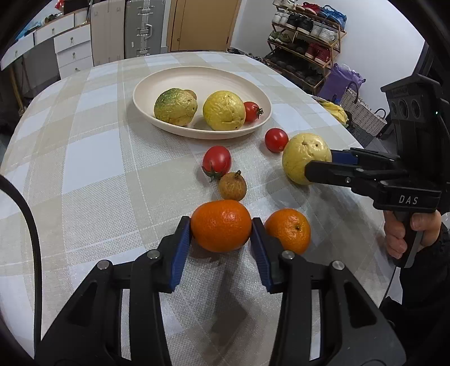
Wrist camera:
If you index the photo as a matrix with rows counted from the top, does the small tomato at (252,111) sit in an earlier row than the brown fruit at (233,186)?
yes
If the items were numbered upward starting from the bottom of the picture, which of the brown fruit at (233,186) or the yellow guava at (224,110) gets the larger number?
the yellow guava
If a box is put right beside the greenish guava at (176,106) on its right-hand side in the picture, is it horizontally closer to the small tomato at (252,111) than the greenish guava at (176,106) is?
yes
